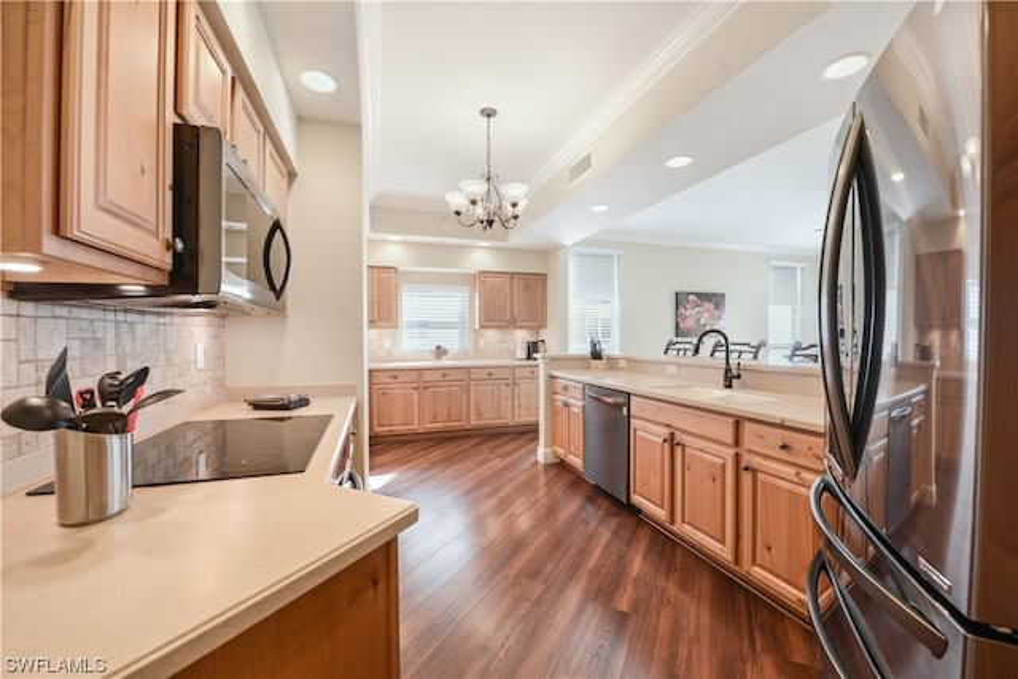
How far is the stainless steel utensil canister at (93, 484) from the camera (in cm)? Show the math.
Endpoints: (77, 430), (77, 526)
Physical size ≈ 17.3 cm
Size in pixels = 526 - 430 = 96 px
Focal length ≈ 420 px
Depth = focal length × physical size / size in pixels = 420 × 17.3 / 96 = 75.7 cm
